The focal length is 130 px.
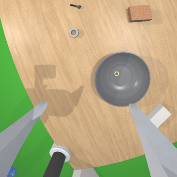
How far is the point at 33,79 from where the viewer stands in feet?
1.42

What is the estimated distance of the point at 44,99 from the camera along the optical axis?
45.1 cm

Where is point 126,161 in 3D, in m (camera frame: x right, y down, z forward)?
(0.465, 0.926, 1.445)

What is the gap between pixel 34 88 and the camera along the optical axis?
0.44 meters

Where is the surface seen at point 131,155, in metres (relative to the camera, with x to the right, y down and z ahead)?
(0.175, 0.281, 0.490)

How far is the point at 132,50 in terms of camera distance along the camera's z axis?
369mm

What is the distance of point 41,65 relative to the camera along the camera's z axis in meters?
0.41

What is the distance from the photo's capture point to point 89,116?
450mm

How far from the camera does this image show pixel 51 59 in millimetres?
405

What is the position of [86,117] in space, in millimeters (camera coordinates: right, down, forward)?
(-5, 101, 453)

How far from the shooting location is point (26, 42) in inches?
15.61

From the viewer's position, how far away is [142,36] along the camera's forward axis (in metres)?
0.35

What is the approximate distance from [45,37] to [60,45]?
60 mm
